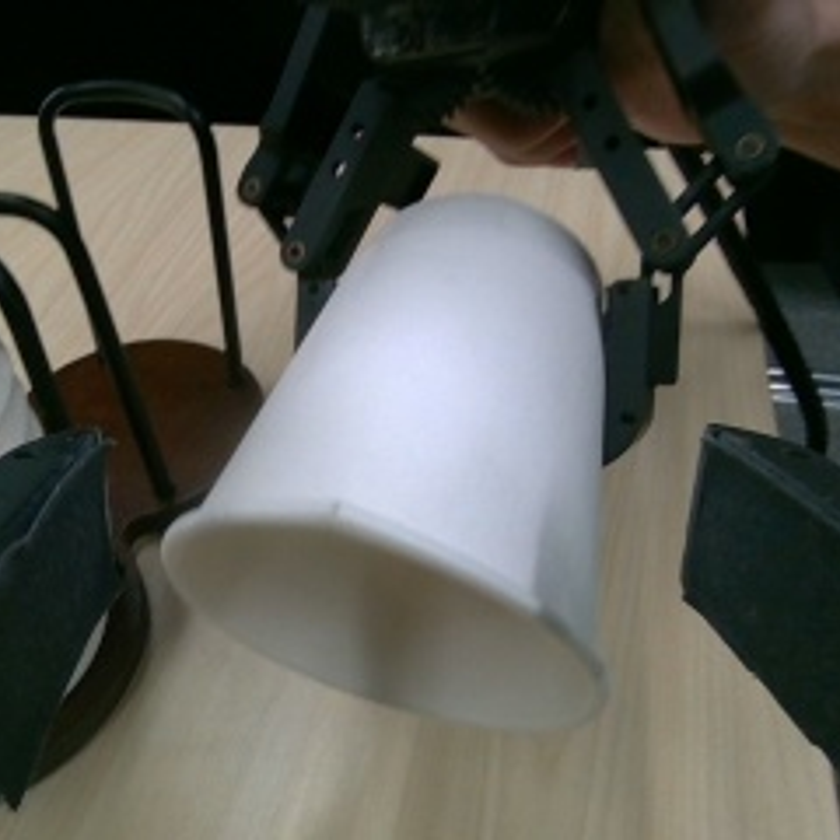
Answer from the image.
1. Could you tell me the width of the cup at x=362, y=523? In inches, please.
about 2.6 inches
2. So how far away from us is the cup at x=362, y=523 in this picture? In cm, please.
about 10.3 centimetres
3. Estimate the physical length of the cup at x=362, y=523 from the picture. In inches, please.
about 4.0 inches
